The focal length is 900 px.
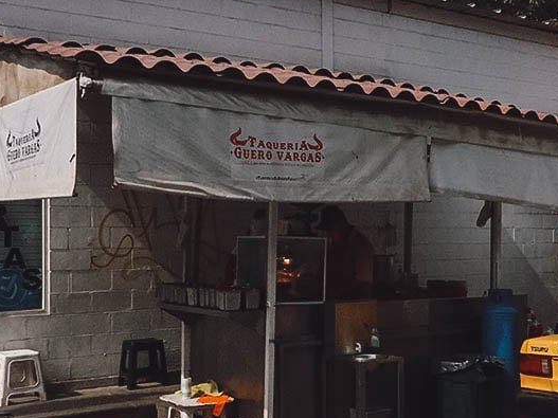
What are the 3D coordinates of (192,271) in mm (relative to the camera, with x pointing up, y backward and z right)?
(-606, -8876, -820)

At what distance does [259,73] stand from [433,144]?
5.56ft

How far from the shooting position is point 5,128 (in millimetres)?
7497

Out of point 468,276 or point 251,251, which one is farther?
point 468,276

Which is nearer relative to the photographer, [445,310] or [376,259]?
[445,310]

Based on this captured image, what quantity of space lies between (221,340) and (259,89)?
2.31 meters

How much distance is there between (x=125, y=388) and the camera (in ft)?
30.0

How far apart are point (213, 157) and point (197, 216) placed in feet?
7.85

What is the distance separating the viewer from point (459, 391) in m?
7.38

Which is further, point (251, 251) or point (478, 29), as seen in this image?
point (478, 29)

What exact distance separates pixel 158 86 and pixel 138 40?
3.61m

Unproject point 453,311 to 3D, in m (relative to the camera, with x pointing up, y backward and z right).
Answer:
(-0.93, -8.01, 1.58)

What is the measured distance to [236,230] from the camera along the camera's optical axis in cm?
965

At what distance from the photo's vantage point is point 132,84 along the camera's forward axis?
620cm

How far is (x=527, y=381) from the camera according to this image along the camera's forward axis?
672 centimetres

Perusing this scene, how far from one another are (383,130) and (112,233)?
342 centimetres

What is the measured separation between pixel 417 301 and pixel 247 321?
5.03ft

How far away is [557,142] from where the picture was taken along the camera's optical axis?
8.24 metres

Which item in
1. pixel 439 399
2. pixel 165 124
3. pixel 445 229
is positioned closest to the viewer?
pixel 165 124

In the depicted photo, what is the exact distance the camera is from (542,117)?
8.00m

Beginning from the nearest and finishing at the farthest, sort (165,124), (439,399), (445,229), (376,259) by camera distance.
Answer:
(165,124) → (439,399) → (376,259) → (445,229)

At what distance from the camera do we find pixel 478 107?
756 centimetres

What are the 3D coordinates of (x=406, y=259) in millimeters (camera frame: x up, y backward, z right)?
(-593, -10377, 1480)
